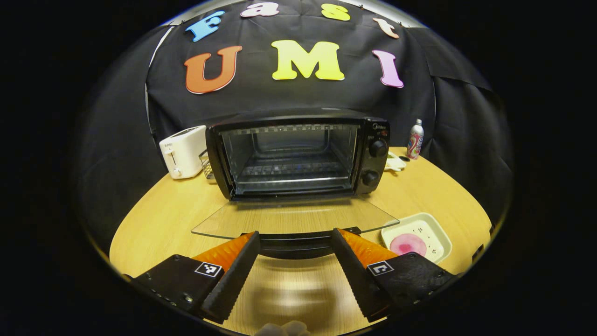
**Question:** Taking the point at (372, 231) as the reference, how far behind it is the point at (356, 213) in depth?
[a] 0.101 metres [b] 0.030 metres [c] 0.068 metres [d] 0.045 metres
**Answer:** d

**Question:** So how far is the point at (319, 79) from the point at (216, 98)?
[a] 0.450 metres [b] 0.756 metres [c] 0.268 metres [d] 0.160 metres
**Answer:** a

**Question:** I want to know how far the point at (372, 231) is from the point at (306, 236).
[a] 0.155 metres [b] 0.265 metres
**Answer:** a

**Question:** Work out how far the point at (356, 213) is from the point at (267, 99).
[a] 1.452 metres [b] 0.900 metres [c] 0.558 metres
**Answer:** c

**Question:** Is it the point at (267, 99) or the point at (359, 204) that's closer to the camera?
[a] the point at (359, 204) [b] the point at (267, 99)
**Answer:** a

